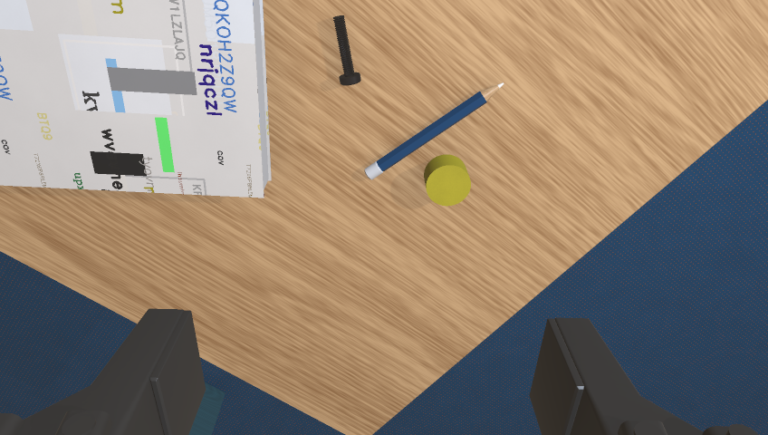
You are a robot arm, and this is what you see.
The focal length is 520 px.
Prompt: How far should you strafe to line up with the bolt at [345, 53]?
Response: It's 0.9in to the left.

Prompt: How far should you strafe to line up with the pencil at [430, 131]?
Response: It's 1.5in to the right.

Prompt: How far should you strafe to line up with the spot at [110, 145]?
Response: It's 7.4in to the left.

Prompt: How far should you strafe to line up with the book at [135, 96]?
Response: It's 6.4in to the left.

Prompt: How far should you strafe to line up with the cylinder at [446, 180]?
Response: It's 2.0in to the right.

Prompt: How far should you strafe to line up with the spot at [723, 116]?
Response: It's 10.2in to the right.

